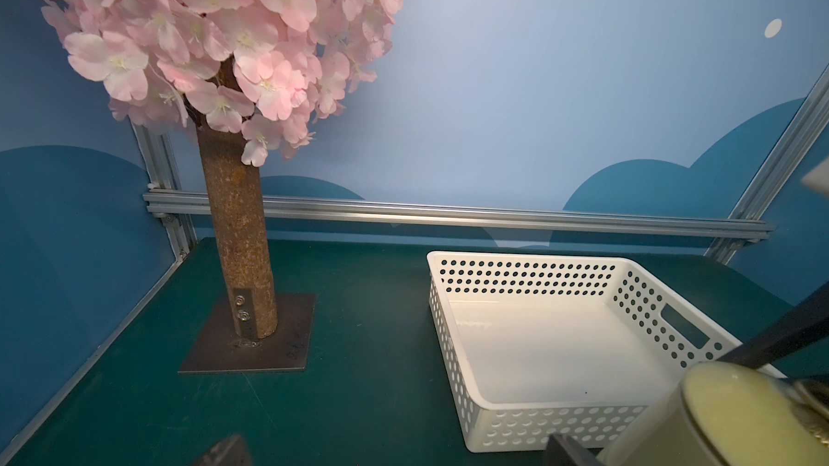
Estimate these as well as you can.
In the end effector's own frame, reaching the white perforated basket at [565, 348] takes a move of 8.9 in to the right, 7.6 in down and 10.3 in forward.
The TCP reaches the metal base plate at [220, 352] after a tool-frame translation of 8.3 in to the left, 6.4 in down and 8.8 in forward.
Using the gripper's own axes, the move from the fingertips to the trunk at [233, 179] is 6.0 in to the left, 1.0 in up and 9.1 in forward.
